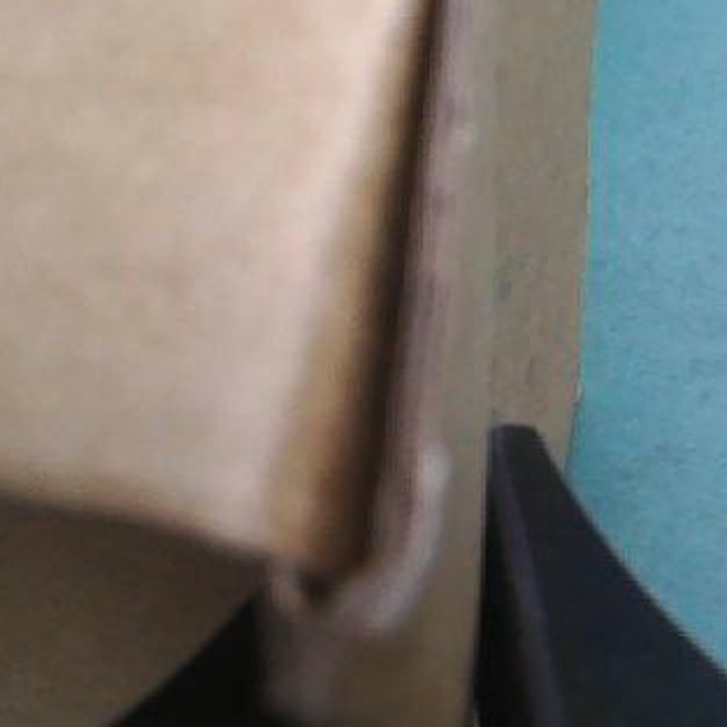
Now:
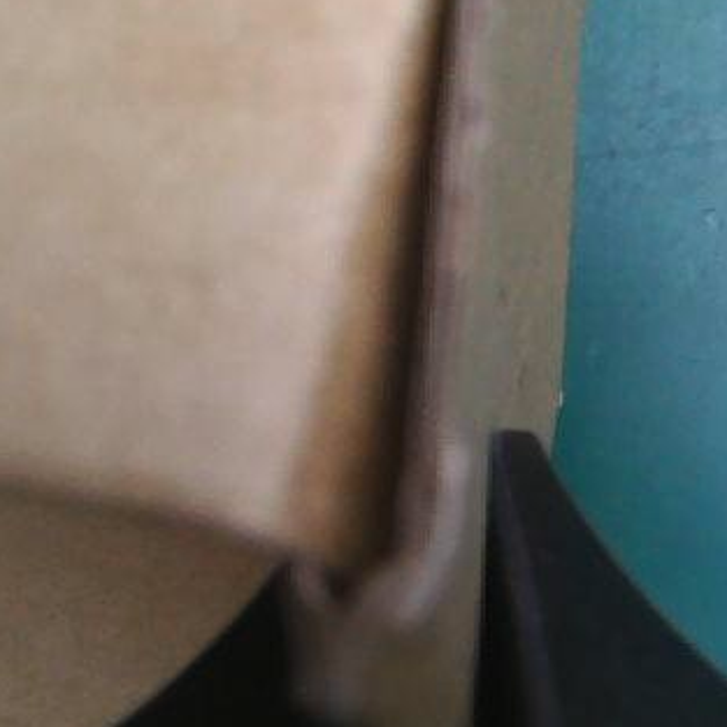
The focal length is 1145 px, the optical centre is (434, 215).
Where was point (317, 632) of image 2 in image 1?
on the gripper
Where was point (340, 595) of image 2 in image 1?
on the gripper
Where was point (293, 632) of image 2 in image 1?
on the gripper
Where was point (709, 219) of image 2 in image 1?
hidden
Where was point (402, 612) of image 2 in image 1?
on the gripper
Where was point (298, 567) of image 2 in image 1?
on the gripper
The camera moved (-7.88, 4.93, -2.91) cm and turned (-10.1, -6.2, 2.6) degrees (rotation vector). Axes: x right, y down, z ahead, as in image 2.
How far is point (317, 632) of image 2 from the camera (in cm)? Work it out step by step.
Match in image 1: it moves with the camera, so can't triangulate
Depth by eye: about 8.0 cm
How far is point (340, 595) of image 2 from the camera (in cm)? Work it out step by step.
Match in image 1: it moves with the camera, so can't triangulate
Depth by eye: about 8.6 cm
